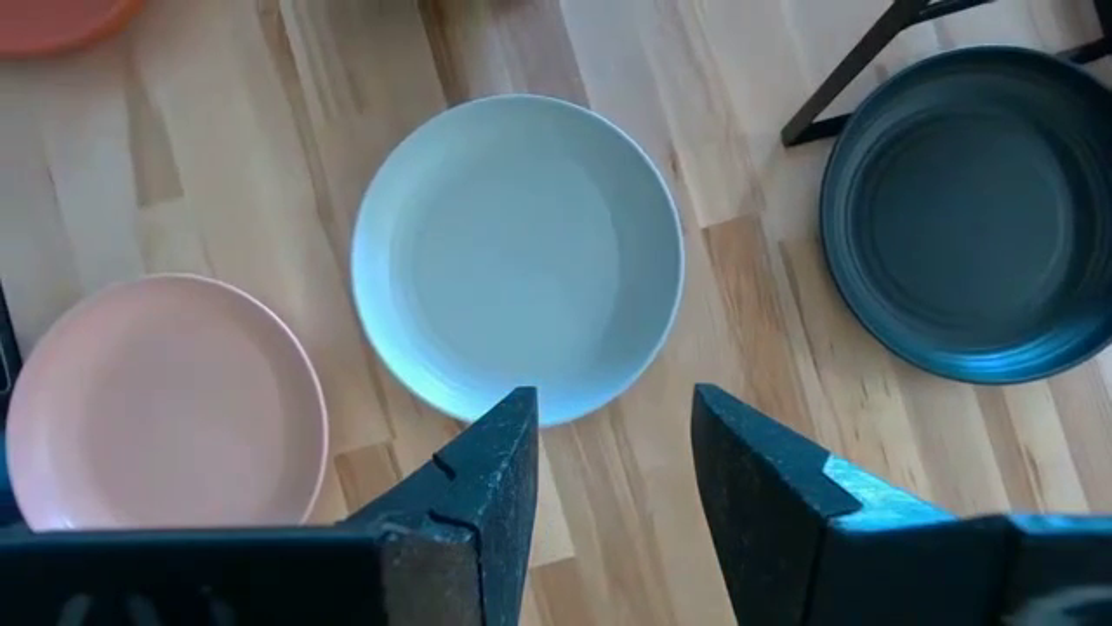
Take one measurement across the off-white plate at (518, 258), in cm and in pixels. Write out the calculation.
True size ≈ 19.8 cm
Edge pixels: (351, 260), (685, 260)
Size in pixels = 685 - 351 = 334 px
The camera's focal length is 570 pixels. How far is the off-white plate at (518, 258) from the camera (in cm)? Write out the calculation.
Distance from the camera = focal length * true size / size in pixels = 570 * 19.8 / 334 = 33.8 cm
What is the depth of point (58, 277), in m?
0.37
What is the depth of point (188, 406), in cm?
36.3
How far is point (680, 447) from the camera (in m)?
0.35
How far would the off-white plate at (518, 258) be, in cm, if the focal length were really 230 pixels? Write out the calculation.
Distance from the camera = focal length * true size / size in pixels = 230 * 19.8 / 334 = 13.6 cm
